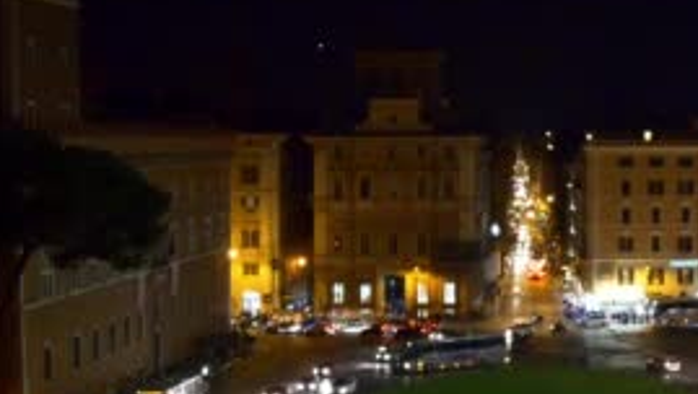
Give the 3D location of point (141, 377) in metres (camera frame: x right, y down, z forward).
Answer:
(-7.04, 6.15, 63.83)

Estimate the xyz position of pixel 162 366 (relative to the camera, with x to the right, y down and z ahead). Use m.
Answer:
(-6.73, 6.16, 67.73)

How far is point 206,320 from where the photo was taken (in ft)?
251

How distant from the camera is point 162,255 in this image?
67.8 meters

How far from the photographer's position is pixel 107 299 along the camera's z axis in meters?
60.3

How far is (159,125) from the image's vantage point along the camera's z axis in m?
80.8

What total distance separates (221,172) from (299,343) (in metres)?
8.33

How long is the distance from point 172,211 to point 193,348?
6.66 meters

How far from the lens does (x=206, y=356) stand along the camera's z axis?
2783 inches

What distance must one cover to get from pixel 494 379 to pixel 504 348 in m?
9.08

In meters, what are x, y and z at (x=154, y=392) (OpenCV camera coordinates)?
(-5.93, 6.00, 57.24)

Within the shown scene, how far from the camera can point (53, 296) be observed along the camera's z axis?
54.2m

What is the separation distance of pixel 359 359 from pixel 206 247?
882 cm

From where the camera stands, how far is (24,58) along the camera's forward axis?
55291 millimetres

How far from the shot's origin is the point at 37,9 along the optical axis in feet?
186

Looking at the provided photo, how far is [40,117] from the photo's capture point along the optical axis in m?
56.8
